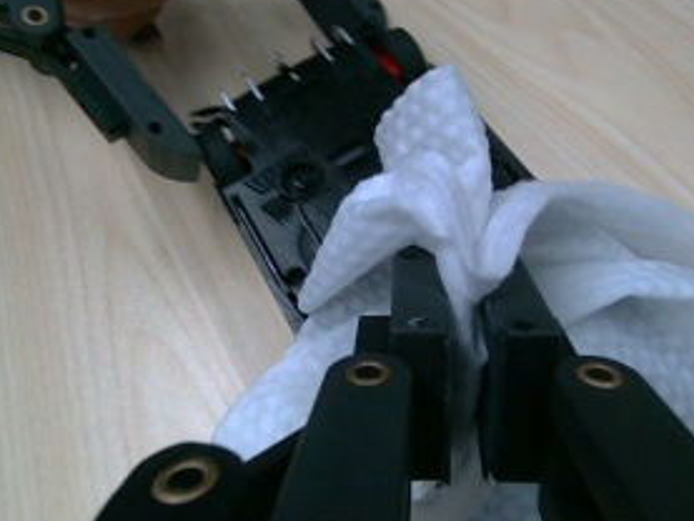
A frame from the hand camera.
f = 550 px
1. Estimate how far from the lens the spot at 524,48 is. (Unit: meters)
0.200 m.
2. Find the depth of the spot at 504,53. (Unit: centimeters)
20.0 cm.
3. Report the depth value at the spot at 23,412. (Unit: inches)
6.0 in.
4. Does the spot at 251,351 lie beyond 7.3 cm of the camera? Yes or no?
Yes.
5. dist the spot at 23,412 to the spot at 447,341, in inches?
5.2 in.
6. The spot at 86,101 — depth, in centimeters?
13.9 cm.
